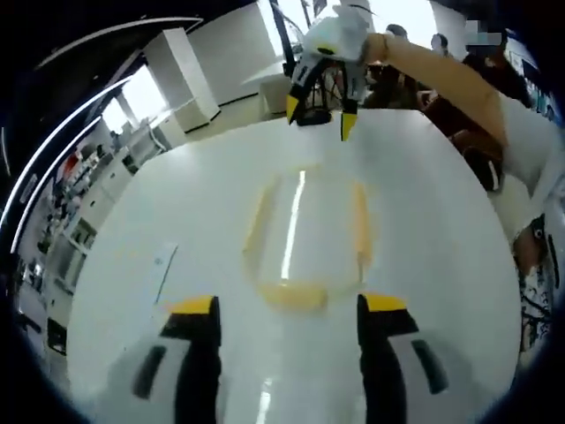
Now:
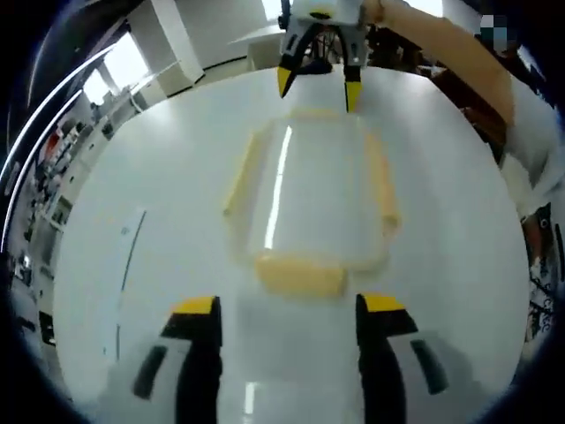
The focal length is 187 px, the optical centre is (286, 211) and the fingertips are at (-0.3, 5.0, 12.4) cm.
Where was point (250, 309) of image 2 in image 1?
[262, 325]
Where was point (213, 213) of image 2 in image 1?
[233, 251]
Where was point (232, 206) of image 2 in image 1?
[249, 247]
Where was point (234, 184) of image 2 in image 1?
[250, 230]
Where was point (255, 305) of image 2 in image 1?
[267, 322]
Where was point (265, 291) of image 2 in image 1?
[273, 311]
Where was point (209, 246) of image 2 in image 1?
[231, 278]
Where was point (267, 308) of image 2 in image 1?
[275, 324]
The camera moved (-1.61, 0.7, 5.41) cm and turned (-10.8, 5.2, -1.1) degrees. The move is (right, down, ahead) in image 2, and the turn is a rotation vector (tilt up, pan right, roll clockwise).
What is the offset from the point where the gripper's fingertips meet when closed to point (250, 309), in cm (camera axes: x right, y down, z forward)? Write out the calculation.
Same point in image 1: (262, 325)
Lens distortion: too large to triangulate
Depth by eye ≈ 13.3 cm
Right of the camera ≈ -2.9 cm
Down from the camera ≈ 7.8 cm
Offset = (right, down, depth) - fingertips = (-2.9, 7.8, 13.3) - (-0.3, 5.0, 12.4) = (-2.6, 2.8, 0.9) cm
Between the fingers? no
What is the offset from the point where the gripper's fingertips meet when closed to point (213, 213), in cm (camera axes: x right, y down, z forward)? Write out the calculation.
Same point in image 1: (233, 251)
Lens distortion: small
Without the rotation = (233, 251) rotated by (10.8, -5.2, 1.1) degrees = (215, 215)
Disparity in x = 215 - 213 = 2 px, too small to triangulate
Depth by eye ≈ 18.5 cm
Right of the camera ≈ -7.6 cm
Down from the camera ≈ 0.2 cm
Offset = (right, down, depth) - fingertips = (-7.6, 0.2, 18.5) - (-0.3, 5.0, 12.4) = (-7.3, -4.8, 6.1) cm
Between the fingers? no
